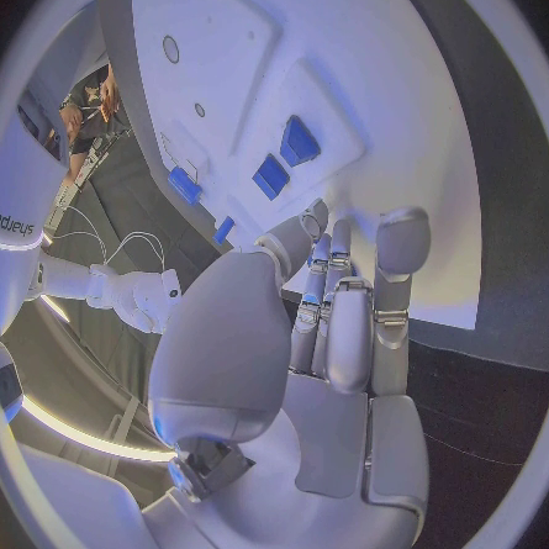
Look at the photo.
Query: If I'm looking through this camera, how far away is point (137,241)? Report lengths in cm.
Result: Close to 92.9 cm.
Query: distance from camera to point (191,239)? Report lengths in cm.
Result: Depth: 112.5 cm.
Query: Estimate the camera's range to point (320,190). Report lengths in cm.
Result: Somewhere near 12.2 cm.
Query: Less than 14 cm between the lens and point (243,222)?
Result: No
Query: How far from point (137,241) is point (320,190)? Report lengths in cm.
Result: Estimated: 127.7 cm.
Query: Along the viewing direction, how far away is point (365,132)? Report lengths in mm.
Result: Depth: 68 mm.
